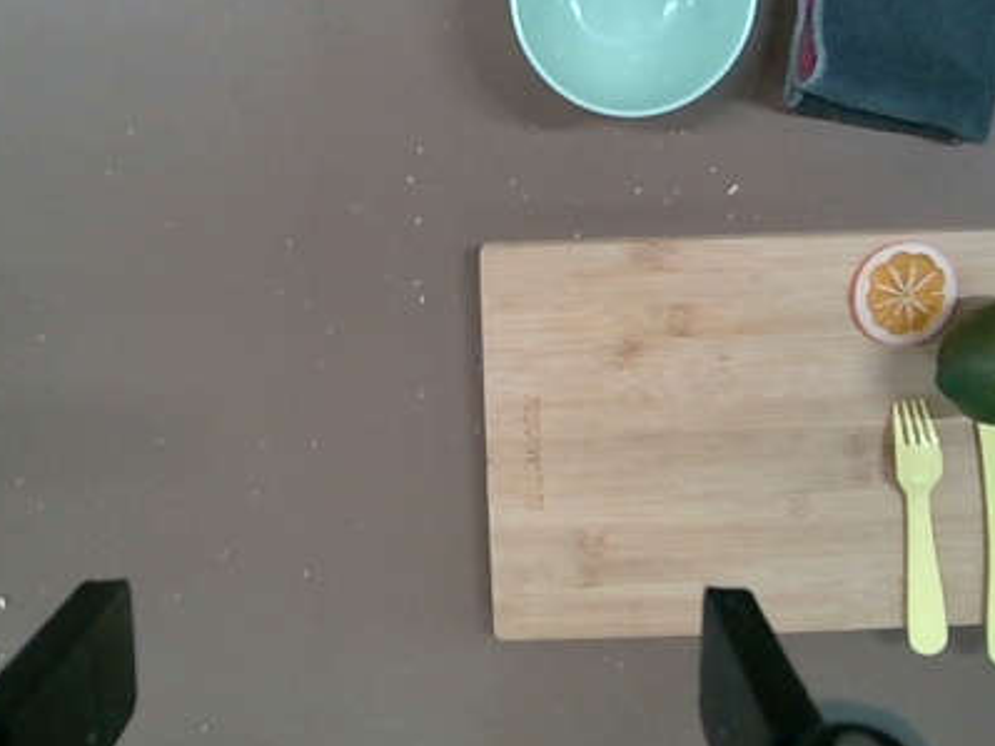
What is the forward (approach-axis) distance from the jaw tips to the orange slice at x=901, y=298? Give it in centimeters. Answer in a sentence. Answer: The approach depth from the fingertips to the orange slice at x=901, y=298 is about 36.3cm.
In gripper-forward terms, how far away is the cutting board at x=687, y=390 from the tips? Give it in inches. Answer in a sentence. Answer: The cutting board at x=687, y=390 lies ahead of the gripper tips, along the gripper axis, by 14.7in.
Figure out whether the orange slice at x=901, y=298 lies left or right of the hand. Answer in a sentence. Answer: To grasp the orange slice at x=901, y=298, the jaws have to slide right.
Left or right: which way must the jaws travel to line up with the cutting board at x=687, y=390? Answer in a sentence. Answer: To grasp the cutting board at x=687, y=390, the jaws have to slide right.
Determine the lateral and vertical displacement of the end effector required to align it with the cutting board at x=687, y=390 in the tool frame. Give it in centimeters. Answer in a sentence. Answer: To center the cutting board at x=687, y=390 on the tool axis, the gripper moves 12.5cm to the right and 5.8cm down.
